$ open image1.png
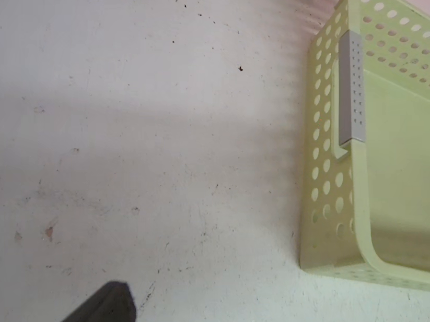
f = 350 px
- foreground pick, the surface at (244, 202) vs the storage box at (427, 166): surface at (244, 202)
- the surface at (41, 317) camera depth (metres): 0.198
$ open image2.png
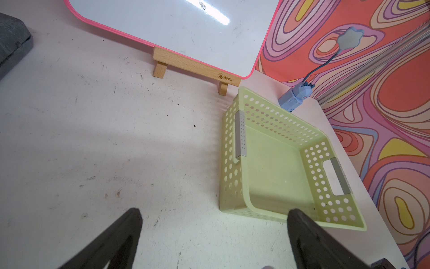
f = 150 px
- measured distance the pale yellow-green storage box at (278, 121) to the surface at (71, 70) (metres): 0.393
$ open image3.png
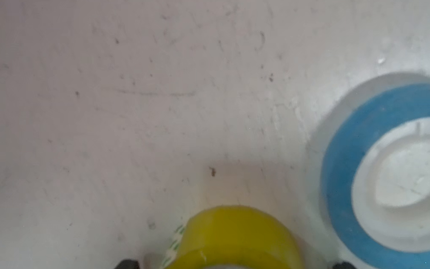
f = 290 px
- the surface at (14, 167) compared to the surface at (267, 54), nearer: surface at (267, 54)
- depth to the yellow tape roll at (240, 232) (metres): 0.083
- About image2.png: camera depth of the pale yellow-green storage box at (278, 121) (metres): 0.354
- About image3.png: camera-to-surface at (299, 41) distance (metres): 0.075
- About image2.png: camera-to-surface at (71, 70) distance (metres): 0.226
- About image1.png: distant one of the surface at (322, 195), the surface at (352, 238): surface at (322, 195)
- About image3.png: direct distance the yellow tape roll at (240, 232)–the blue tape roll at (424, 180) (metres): 0.057
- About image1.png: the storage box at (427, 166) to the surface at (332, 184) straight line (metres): 0.167
